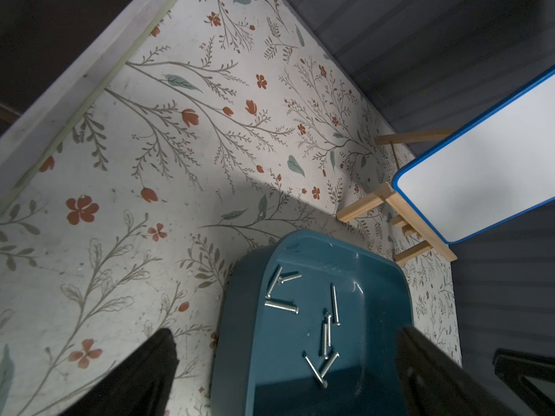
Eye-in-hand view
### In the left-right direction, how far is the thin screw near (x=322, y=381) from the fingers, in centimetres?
4.1 cm to the right, more or less.

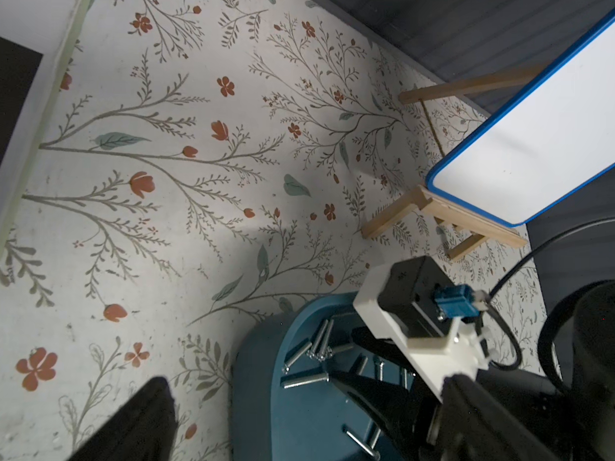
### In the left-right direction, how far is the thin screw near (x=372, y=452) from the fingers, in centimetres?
5.7 cm to the right, more or less.

